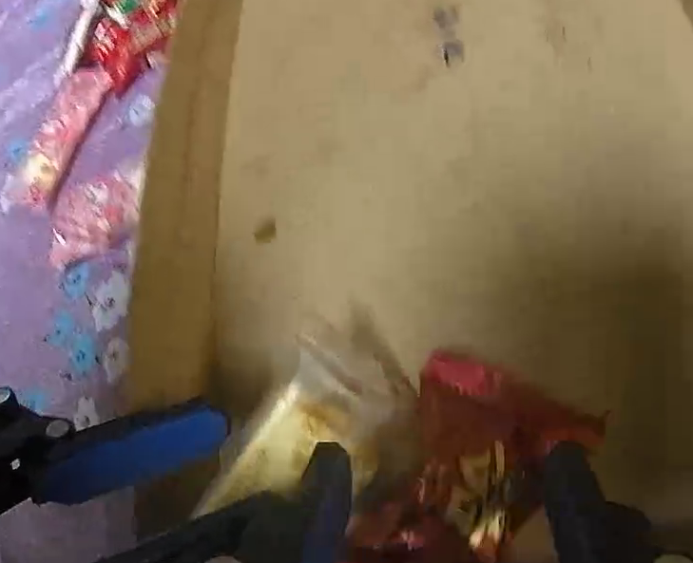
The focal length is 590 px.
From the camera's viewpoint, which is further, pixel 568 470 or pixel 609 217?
pixel 609 217

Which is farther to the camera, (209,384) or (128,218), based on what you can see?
(128,218)

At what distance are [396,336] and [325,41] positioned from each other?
0.139m

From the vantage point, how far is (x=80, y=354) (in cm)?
25.5

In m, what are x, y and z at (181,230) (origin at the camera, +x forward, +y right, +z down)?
(0.220, -0.065, -0.020)

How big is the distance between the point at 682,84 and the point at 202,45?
205mm

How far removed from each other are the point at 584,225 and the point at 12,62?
45.1cm

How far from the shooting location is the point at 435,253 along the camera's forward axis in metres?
0.184

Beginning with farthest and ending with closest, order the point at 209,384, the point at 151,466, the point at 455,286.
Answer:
1. the point at 209,384
2. the point at 455,286
3. the point at 151,466

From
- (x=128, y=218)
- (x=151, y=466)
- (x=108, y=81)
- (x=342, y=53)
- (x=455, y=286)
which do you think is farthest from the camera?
(x=108, y=81)

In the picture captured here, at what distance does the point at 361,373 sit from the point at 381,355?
2.2 centimetres

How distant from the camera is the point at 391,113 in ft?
0.691

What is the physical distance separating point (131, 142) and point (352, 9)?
0.429ft

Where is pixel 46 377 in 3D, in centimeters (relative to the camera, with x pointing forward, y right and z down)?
(26.3, -15.2, 4.5)

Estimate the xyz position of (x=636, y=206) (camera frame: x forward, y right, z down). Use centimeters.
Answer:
(15.8, 8.6, -2.3)

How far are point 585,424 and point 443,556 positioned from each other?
0.052 m

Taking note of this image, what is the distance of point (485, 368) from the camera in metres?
0.165

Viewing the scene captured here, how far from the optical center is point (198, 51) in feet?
0.823

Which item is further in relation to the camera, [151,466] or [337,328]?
[337,328]

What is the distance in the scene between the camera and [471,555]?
127 millimetres

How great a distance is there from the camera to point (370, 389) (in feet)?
0.523

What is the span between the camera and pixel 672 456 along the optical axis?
0.133 metres

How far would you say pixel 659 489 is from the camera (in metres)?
0.132
